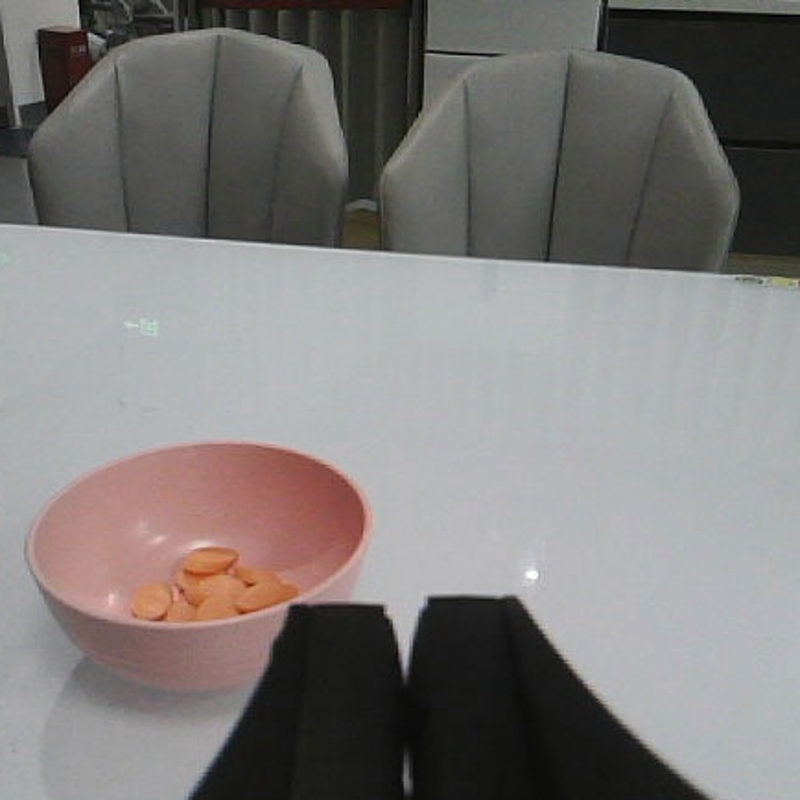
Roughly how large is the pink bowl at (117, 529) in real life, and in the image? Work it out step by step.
True span ≈ 12.3 cm
Opposite edges: (30, 566), (360, 566)
Span in pixels = 360 − 30 = 330 px
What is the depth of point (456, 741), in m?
0.091
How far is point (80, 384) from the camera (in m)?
0.613
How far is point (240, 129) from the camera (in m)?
1.297
